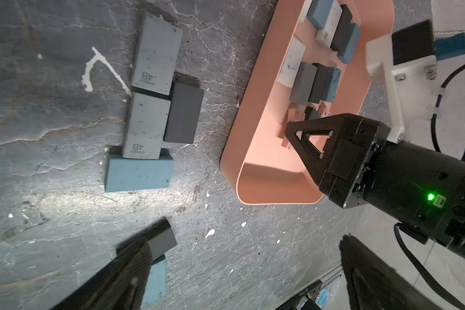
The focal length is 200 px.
The camera depth at the dark grey eraser at (x=186, y=96) is 15.1 centimetres.
The approach depth from the fingertips to the light blue eraser at (x=346, y=50) is about 22.8 centimetres.
The along-axis distance from the fingertips to the dark block at (x=343, y=28) works out to 21.7 centimetres.
In the wrist view, the vertical jog that puts the tool tip in line with the dark block at (x=343, y=28) is 9.5 centimetres up.
From the hand's current position, the dark block at (x=343, y=28) is to the right.
For the TCP to aim directly at the dark grey eraser at (x=186, y=96), the required in-plane correction is 4.7 centimetres to the left and 4.8 centimetres up.
